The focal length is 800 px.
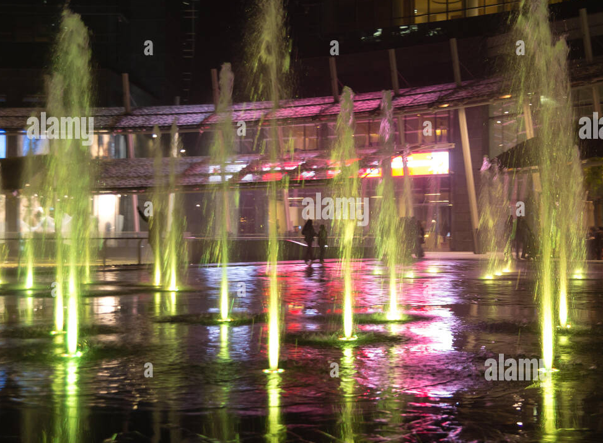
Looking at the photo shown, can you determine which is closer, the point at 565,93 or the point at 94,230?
the point at 565,93

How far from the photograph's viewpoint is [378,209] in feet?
141

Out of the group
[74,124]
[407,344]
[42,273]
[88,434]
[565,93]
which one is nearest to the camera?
[88,434]

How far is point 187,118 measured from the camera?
42442 millimetres

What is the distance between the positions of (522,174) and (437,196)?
625 centimetres

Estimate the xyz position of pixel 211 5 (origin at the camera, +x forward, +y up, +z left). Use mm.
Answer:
(53957, 14328, 5937)

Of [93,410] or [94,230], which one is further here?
[94,230]

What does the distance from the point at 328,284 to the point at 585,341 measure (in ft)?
33.0

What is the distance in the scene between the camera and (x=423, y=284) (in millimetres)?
18558

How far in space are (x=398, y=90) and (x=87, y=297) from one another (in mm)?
26569

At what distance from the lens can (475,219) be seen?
3630cm

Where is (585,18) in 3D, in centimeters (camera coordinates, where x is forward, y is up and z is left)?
(3269, 830, -1163)

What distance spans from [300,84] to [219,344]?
3799 cm

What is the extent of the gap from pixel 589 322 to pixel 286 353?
481 centimetres

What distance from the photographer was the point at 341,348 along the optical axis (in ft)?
29.1

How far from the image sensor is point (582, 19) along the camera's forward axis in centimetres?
3291

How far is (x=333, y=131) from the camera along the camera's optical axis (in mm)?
42953

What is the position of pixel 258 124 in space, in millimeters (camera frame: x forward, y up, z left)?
(43349, 5173, 2313)

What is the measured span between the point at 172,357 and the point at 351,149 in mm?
9075

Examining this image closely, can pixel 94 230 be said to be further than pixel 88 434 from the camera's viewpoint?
Yes

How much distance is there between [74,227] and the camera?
1170 cm

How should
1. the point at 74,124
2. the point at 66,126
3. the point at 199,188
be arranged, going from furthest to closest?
1. the point at 199,188
2. the point at 66,126
3. the point at 74,124

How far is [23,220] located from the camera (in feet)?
140
